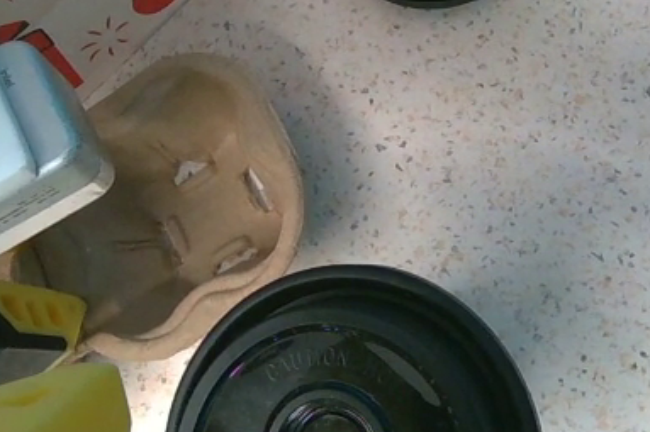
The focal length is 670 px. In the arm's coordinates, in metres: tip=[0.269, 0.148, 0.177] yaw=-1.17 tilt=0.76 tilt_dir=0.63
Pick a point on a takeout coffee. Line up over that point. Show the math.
Takeout coffee: at (353, 412)
Going straight down, the gripper lands at: (451, 375)
Gap right in the picture ≈ -0.022 m
Gap up in the picture ≈ -0.007 m
Picture right, in the arm's axes = (cos(yaw), sin(yaw)) = (cos(-1.17), sin(-1.17)) = (0.390, -0.921)
Picture up, in the arm's axes = (-sin(yaw), cos(yaw)) = (0.921, 0.390)
Move = gap right × picture right + gap up × picture up = -0.022 × (0.390, -0.921) + (-0.007) × (0.921, 0.390) = (-0.015, 0.018) m
New position = tip + move = (0.269, 0.148) + (-0.015, 0.018) = (0.254, 0.166) m
Length of the move = √((-0.015)² + 0.018²) = 0.023 m
Lined up to begin with (within 0.02 m)? 0.023 ≥ 0.02, so no
